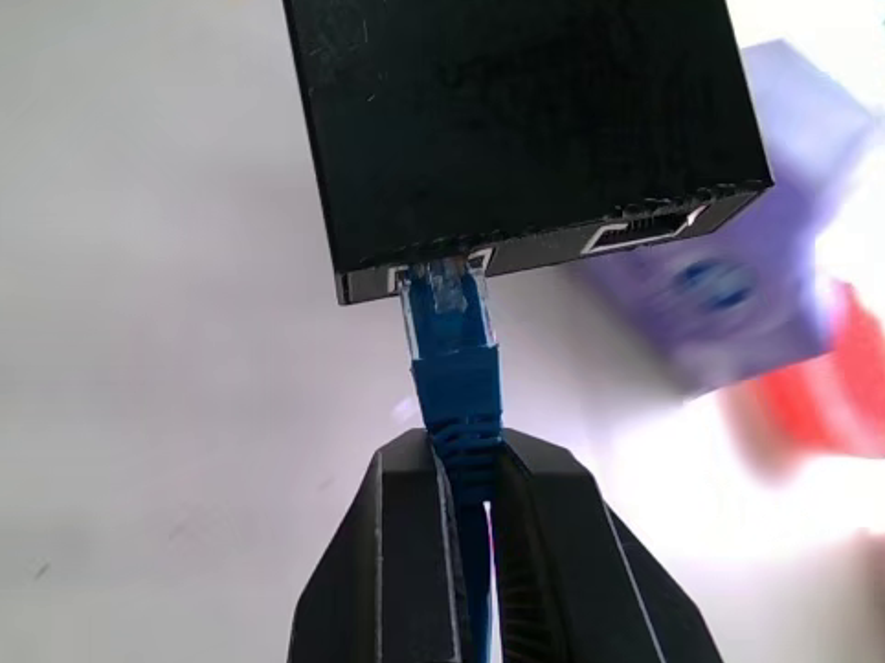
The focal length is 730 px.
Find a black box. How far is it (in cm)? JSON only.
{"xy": [568, 107], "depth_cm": 8.5}
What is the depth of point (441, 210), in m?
0.087
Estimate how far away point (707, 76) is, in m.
0.084
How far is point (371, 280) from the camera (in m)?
0.091
